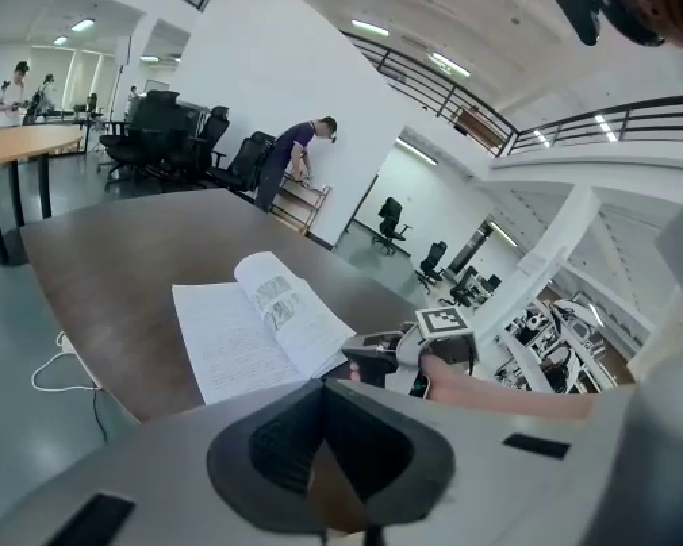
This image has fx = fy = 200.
Prompt: Estimate the camera's range to the book near (241,333).
Response: It's about 0.32 meters away.

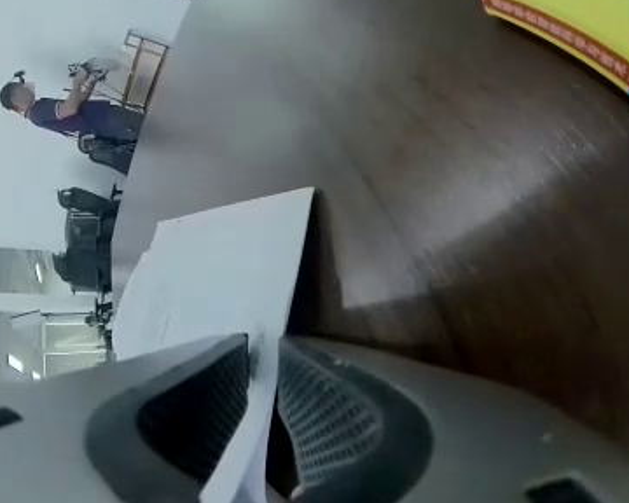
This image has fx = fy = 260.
Prompt: Estimate the camera's range to the lifted page near (221,262).
Response: It's about 0.16 meters away.

